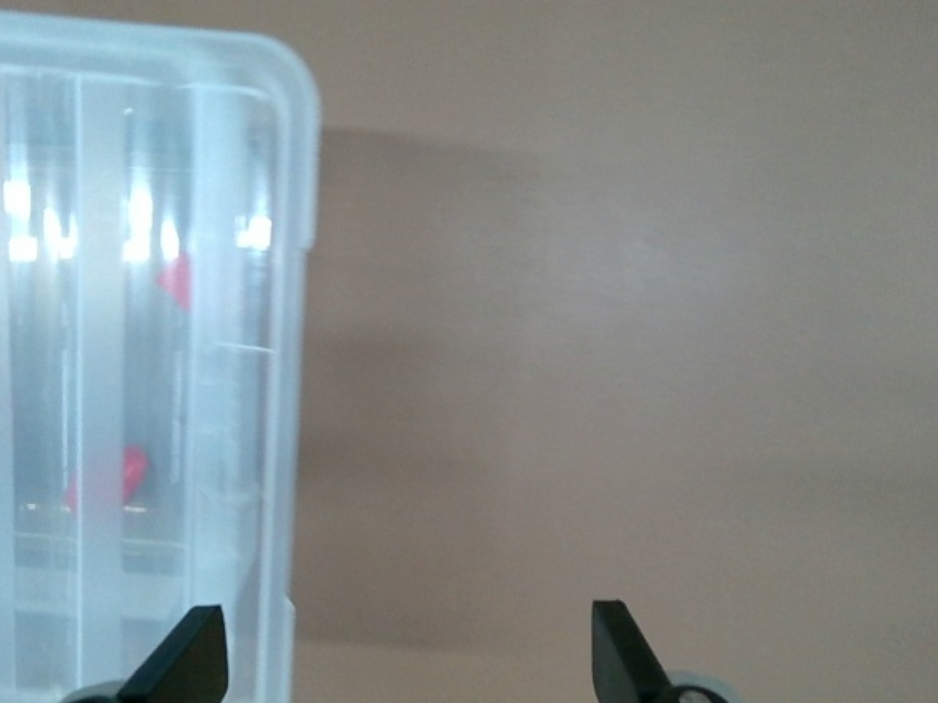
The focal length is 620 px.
Is it a move to the right to line the TCP up with the box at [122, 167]? Reply YES or NO. NO
Please tell me how far I should go up or down in the tool frame to center on the box. No need to be exact. 16 cm up
How far in front of the tool tip does the box sit along the gripper's pointing direction, ignoring sideways offset? No need to be exact. About 22 cm
